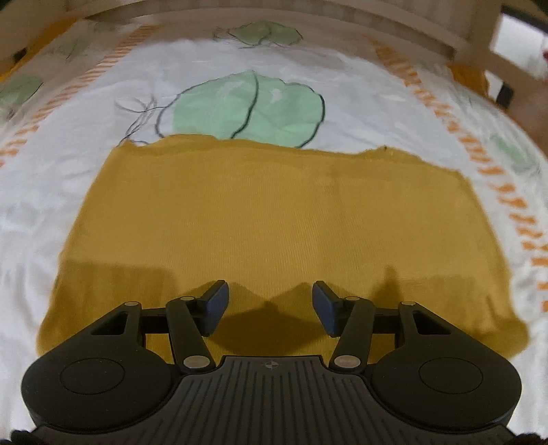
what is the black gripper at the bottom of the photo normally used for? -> it's used for grasping and picking up objects.
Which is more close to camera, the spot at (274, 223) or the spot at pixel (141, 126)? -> the spot at (274, 223)
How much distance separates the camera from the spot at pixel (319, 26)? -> 0.712m
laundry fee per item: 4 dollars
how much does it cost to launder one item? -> 4 dollars
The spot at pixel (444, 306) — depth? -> 0.158m
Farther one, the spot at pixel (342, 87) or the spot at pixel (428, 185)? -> the spot at pixel (342, 87)
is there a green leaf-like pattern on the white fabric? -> yes, the white fabric has green leaf-like shapes on it.
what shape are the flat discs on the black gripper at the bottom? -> round
